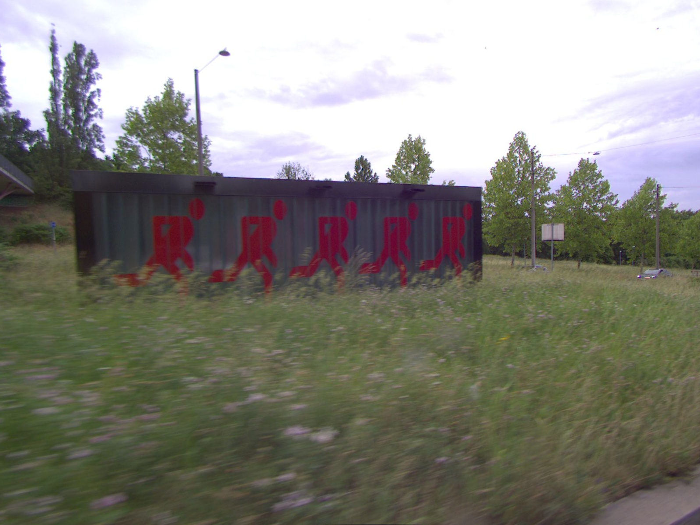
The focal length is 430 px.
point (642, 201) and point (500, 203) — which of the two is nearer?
point (500, 203)

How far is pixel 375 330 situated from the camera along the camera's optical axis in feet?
18.2

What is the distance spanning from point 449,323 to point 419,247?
19.6ft

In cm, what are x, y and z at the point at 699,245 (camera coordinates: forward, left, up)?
(6393, -5468, 259)

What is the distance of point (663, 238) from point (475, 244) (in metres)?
59.8

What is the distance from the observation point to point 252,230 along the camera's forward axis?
9530 millimetres

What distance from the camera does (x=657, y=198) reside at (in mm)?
55408

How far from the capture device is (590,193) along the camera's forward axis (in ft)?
158

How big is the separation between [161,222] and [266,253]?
2164 millimetres

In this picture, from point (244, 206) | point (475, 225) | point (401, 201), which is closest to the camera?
point (244, 206)

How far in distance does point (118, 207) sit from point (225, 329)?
5.79 metres

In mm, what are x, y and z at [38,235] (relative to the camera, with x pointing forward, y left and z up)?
(41273, 28320, 2348)

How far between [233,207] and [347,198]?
2.62m

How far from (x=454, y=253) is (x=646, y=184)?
197 ft

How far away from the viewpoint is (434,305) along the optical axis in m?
7.21

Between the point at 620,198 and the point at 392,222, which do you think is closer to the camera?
the point at 392,222

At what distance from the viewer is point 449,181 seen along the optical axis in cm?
3846

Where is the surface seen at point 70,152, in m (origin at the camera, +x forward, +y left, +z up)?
(48.75, 30.08, 11.36)

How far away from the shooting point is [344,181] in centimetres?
7040

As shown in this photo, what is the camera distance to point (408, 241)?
11180mm

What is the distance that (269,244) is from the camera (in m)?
9.69

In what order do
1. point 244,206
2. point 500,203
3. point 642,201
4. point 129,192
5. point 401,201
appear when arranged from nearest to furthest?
point 129,192 < point 244,206 < point 401,201 < point 500,203 < point 642,201

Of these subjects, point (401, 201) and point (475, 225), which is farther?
point (475, 225)
